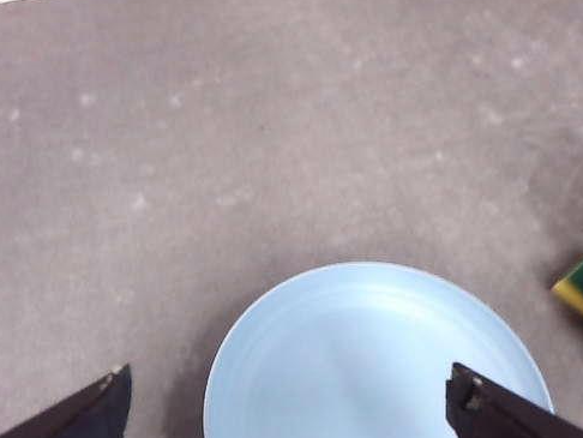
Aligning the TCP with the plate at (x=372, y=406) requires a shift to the right.
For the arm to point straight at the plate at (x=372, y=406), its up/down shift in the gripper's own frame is 12.3 cm down.
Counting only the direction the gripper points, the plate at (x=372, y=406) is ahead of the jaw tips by 17.2 cm.
